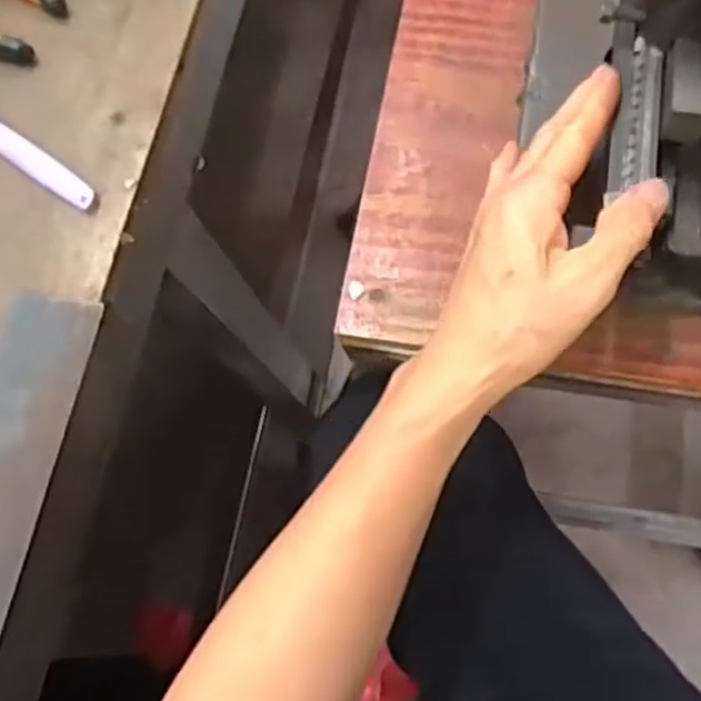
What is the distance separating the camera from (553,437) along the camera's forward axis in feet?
3.43

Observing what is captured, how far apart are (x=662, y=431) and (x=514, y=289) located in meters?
0.84

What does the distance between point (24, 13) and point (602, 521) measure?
29.25 inches

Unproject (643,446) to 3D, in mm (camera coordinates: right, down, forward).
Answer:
(430, 137, 1022)

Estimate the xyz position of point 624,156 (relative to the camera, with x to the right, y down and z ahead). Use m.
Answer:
(0.126, -0.089, 0.317)

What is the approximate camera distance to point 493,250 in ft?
0.97

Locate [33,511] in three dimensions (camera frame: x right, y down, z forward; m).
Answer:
(-0.148, 0.077, 0.403)

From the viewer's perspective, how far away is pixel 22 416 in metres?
0.42

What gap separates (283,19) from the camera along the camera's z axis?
1.28m

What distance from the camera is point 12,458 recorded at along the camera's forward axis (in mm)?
411

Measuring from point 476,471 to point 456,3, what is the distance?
320 mm

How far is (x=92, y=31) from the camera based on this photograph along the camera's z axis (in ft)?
1.59

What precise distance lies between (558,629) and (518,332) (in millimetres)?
249

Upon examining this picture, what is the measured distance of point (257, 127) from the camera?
1.24 meters

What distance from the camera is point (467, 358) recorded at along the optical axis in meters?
0.29

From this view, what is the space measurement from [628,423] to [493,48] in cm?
69.4

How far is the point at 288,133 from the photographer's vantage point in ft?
4.08

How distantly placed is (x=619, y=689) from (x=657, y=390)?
0.615 ft
